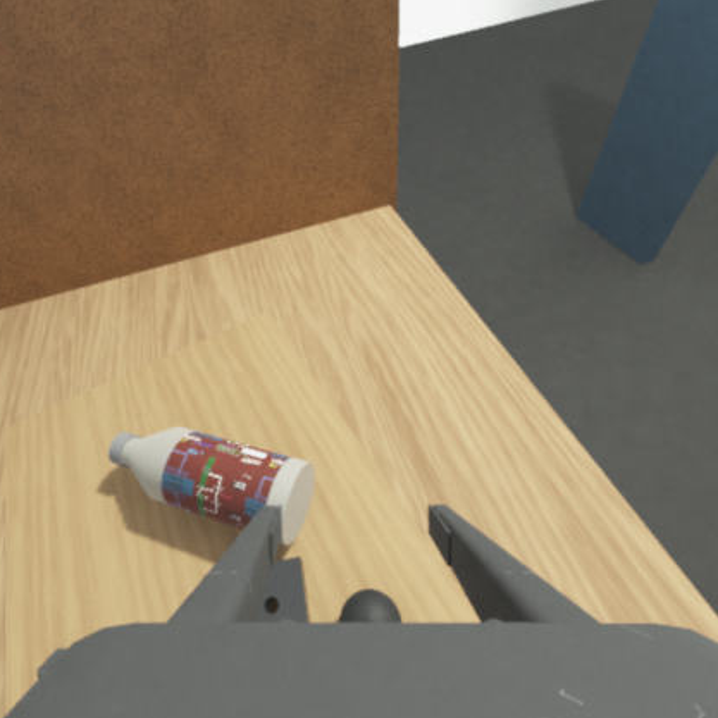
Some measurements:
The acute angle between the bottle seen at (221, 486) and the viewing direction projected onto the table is 70 degrees.
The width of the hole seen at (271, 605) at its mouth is 11 mm.
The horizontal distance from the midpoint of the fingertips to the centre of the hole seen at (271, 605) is 71 mm.
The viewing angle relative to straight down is 41 degrees.
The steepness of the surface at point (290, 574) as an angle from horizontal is 0 degrees.
